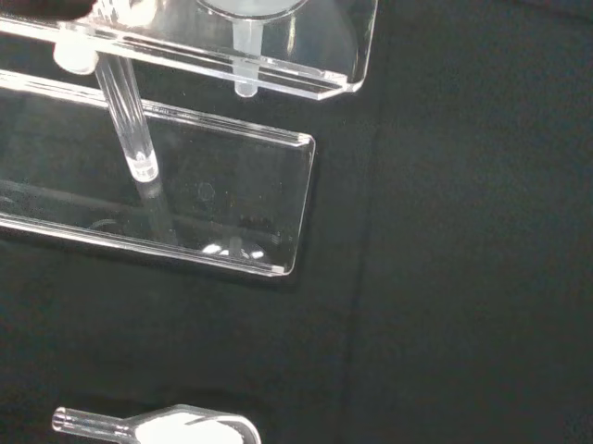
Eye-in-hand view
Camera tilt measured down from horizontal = 68°
